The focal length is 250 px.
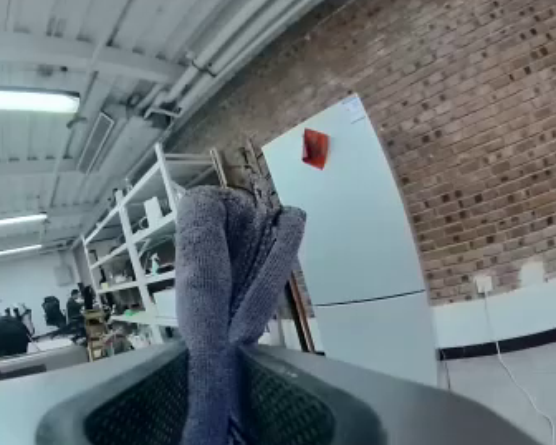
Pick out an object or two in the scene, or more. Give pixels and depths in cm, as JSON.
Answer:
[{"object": "blue-grey cloth", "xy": [222, 349], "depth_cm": 9.5}, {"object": "tall fridge", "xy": [359, 232], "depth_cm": 107.7}]

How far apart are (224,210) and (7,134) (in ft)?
10.652

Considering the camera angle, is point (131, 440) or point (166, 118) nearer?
point (131, 440)

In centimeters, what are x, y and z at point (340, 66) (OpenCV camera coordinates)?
(45.4, -103.1, 156.6)

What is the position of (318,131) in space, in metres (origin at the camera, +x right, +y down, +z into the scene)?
(0.189, -0.401, 1.104)

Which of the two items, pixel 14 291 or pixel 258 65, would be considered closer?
pixel 258 65

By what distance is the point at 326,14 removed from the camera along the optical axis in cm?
152.3

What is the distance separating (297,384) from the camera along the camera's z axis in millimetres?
76

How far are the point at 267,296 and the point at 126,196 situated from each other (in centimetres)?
251.5

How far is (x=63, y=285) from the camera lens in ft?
13.196

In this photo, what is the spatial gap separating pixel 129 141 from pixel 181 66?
39.16 inches

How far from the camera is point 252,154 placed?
159.9cm

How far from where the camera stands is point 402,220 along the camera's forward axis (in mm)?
983

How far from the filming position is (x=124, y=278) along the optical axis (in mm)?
2890

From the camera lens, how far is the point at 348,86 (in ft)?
5.136

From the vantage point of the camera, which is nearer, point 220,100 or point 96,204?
point 220,100

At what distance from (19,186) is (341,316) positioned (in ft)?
14.431

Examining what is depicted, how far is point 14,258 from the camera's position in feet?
10.437
